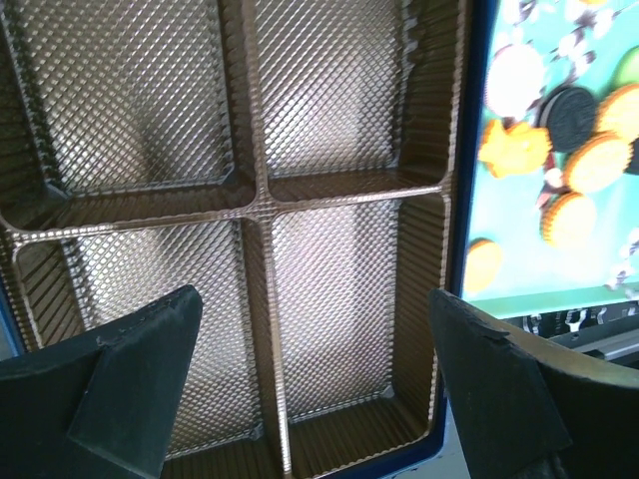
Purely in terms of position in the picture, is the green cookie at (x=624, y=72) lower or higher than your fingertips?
Higher

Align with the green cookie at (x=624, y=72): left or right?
Right

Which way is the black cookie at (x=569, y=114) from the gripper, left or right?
Right

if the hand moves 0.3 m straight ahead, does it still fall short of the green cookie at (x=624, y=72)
No

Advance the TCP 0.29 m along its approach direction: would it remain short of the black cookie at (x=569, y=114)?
No

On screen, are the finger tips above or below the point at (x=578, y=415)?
Above

